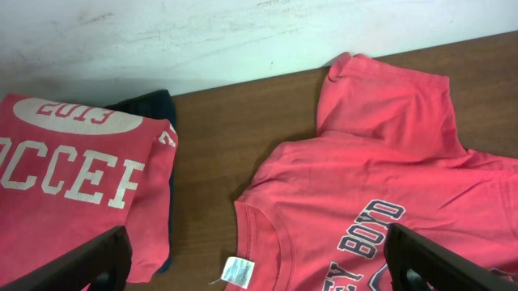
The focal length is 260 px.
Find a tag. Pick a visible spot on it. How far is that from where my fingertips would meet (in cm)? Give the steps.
Where the fingertips would meet: pixel (257, 239), depth ~ 9.5 cm
Tag: pixel (236, 271), depth ~ 34.0 cm
Ahead = object depth - fingertip depth = 34.0 - 9.5 = 24.5 cm
Right of the fingertips ~ -2.9 cm
Down from the fingertips ~ 12.9 cm
Total distance = sqrt(ahead**2 + right**2 + down**2) = sqrt(24.5**2 + (-2.9)**2 + 12.9**2) = 27.8 cm
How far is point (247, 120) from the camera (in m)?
0.415
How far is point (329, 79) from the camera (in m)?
0.414
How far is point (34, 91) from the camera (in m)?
0.370
